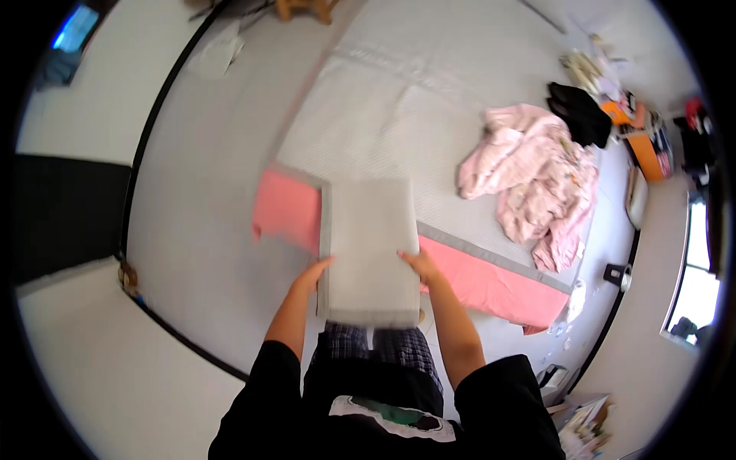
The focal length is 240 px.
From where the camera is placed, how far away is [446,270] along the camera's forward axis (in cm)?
77.0

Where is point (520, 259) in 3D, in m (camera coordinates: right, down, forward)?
(0.596, 0.146, 0.769)

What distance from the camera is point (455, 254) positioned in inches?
29.95

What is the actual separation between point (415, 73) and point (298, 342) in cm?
91.2

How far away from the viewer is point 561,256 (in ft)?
2.46

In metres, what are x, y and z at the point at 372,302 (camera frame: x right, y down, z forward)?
(0.012, 0.185, 0.519)

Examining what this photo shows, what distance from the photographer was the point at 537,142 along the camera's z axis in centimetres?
70.2

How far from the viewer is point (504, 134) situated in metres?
0.69

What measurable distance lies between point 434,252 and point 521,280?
430 mm

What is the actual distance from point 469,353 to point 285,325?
0.35m

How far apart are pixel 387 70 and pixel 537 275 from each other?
1011 mm

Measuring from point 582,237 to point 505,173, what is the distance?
0.60 meters

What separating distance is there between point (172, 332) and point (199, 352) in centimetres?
28.5

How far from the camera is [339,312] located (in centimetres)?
53.2

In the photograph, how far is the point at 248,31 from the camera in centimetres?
105.0

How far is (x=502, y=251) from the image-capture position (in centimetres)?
76.3

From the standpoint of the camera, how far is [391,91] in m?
0.71

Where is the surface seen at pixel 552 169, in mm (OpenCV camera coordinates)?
(737, -208, 700)

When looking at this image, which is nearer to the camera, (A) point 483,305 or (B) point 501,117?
(B) point 501,117
